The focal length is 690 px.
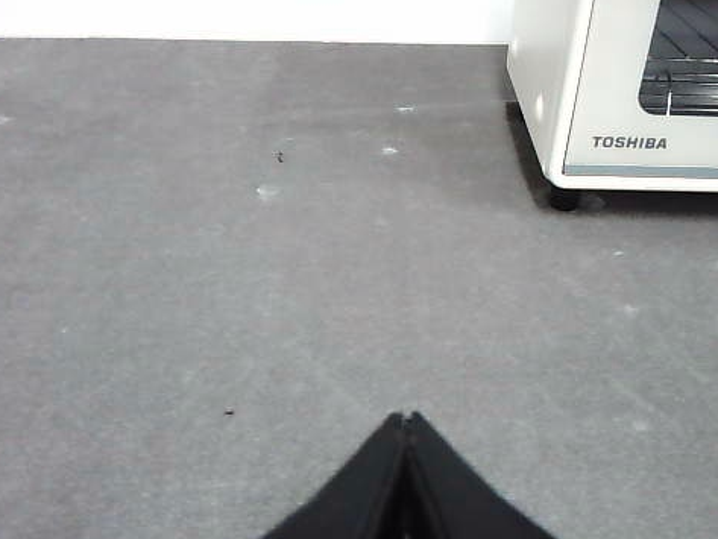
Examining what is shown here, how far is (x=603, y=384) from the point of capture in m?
0.288

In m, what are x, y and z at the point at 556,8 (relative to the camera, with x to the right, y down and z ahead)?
(0.108, -0.143, 0.379)

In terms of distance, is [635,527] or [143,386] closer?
[635,527]

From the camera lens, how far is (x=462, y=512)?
0.089m

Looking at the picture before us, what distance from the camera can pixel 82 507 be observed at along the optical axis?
0.796ft

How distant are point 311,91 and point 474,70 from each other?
153 millimetres

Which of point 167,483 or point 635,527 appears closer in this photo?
point 635,527

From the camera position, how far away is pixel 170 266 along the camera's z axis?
14.40 inches

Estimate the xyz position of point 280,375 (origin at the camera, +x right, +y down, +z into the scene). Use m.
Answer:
(-0.034, 0.046, 0.296)

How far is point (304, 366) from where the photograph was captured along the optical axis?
30.1 centimetres

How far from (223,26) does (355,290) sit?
17.00 inches

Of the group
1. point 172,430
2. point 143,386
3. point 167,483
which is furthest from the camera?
point 143,386

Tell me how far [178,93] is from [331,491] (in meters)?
0.525

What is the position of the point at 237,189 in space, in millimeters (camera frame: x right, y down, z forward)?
(-75, -50, 437)

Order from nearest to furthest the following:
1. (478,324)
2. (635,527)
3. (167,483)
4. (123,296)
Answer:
(635,527) < (167,483) < (478,324) < (123,296)

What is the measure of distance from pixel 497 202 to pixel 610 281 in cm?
9.7

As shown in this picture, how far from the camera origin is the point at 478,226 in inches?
15.66

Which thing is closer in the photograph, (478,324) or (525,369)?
(525,369)

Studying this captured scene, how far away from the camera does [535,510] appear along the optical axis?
0.236m

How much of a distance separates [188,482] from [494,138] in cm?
34.3

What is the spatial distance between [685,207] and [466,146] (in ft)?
0.502

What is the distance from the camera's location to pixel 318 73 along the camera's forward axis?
613 millimetres

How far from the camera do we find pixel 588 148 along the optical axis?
37.6 cm
